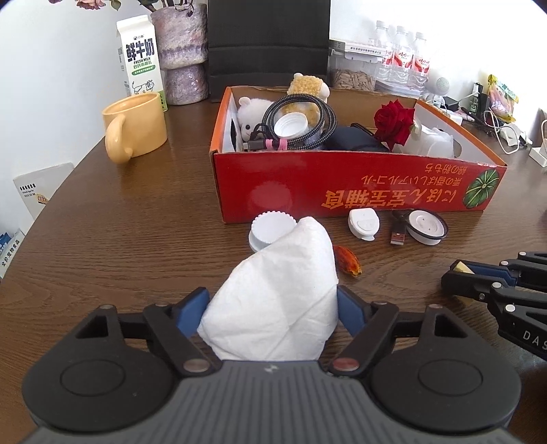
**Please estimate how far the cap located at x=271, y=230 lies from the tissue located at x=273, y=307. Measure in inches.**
Approximately 2.7 inches

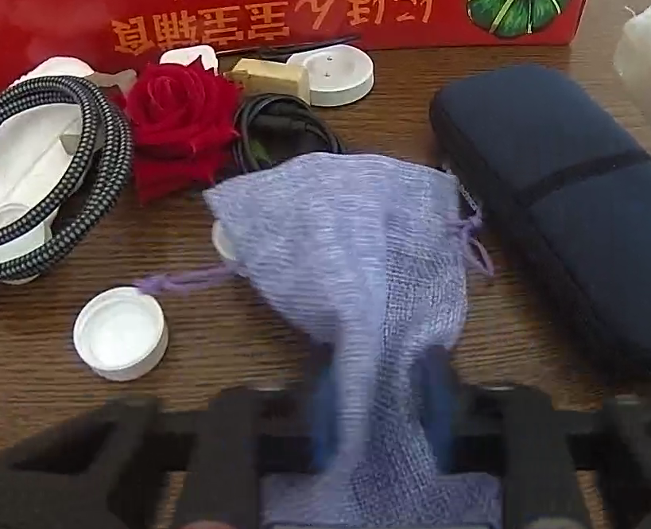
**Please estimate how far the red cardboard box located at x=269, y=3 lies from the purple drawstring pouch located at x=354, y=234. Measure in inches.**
Approximately 5.9 inches

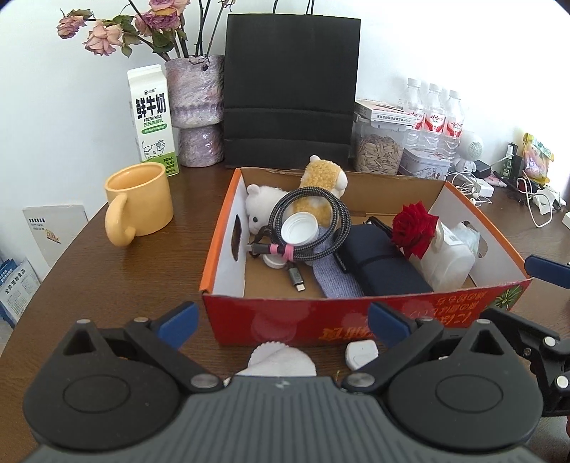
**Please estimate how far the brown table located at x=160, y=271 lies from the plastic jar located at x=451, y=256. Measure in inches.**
Approximately 12.5 inches

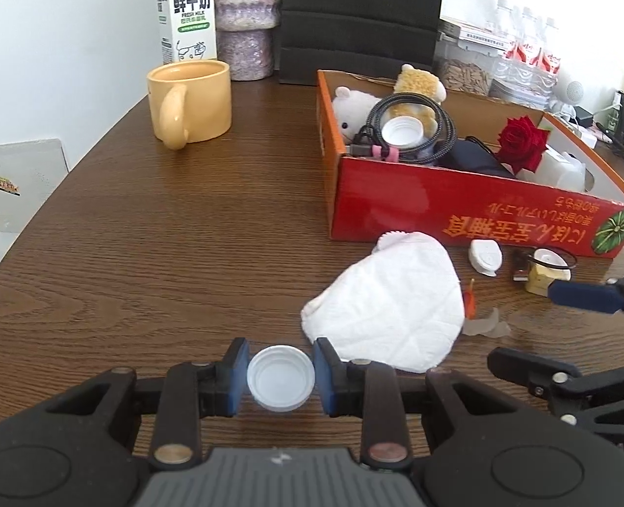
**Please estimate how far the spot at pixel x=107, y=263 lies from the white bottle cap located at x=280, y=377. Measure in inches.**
Approximately 7.0 inches

